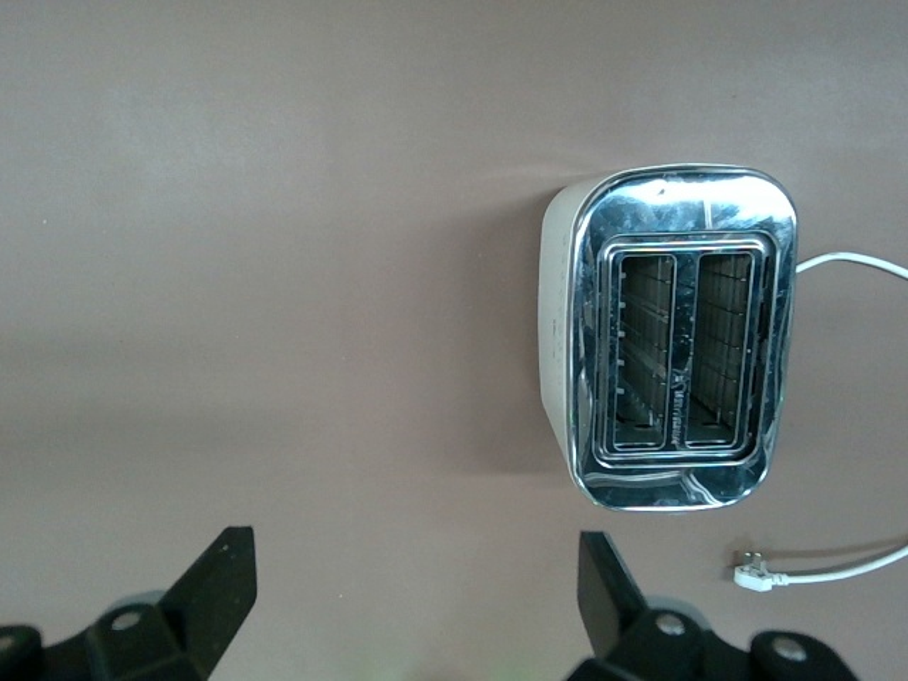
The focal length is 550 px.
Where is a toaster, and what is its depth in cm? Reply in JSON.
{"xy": [681, 341], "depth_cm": 37.5}
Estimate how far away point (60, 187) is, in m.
0.525
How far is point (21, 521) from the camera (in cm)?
60.8
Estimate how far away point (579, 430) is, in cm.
39.8
